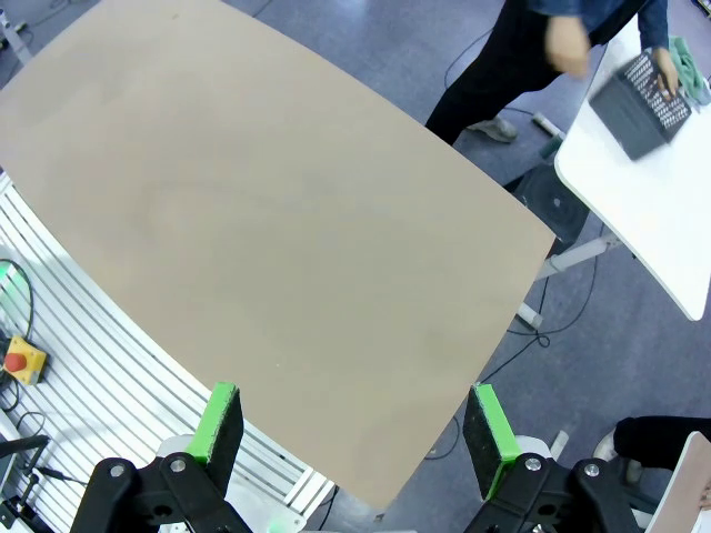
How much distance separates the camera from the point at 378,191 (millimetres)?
680

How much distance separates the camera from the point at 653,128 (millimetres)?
719

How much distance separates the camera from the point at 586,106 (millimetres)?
837

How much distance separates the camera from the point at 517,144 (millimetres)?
1867

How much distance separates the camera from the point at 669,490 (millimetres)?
758

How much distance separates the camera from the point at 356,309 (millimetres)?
628

